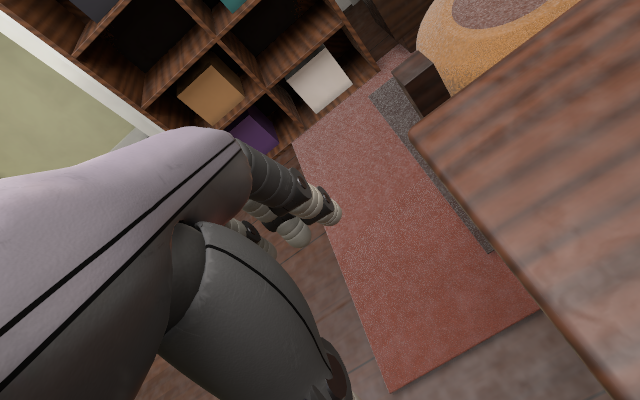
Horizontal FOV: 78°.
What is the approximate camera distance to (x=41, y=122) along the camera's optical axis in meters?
3.254

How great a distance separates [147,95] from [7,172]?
2601mm

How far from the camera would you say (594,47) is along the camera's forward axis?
453 mm

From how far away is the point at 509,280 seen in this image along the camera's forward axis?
1.089 metres

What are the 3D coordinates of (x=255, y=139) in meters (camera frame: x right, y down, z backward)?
(-0.336, -0.315, -2.058)

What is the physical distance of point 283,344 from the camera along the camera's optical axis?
0.082 m

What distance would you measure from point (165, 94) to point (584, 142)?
78.93 inches

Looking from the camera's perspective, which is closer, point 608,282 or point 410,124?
point 608,282

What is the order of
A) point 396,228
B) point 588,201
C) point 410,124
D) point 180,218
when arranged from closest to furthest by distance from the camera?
point 180,218
point 588,201
point 396,228
point 410,124

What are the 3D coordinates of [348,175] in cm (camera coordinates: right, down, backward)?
(12.1, -10.4, -168.1)

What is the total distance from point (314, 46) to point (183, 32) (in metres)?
0.665

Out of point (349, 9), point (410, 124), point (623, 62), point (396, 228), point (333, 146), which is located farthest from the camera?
point (349, 9)

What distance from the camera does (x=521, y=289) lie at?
106.0 cm

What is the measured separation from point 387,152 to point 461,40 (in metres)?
0.501

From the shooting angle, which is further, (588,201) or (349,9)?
(349,9)

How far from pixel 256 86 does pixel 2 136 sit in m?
2.674

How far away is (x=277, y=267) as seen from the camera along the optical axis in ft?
0.285

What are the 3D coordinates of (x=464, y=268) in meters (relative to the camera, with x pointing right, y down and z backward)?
(0.432, 0.205, -1.180)

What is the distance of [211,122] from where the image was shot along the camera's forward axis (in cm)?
192.9

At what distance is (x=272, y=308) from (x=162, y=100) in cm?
209.4

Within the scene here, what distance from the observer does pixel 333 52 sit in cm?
217.6

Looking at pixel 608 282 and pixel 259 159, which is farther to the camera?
pixel 608 282

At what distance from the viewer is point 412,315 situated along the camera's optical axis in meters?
1.201
